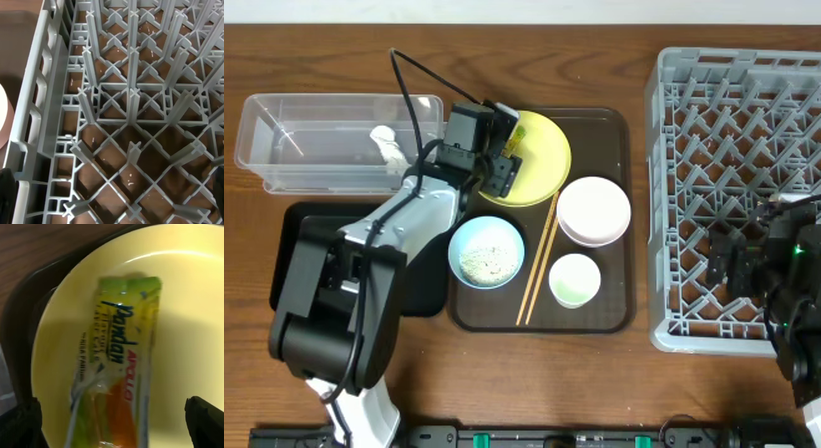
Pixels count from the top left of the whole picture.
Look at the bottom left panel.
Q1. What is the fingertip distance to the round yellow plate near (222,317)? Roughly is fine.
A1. 100 millimetres.

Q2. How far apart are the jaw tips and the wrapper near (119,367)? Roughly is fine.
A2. 31 millimetres.

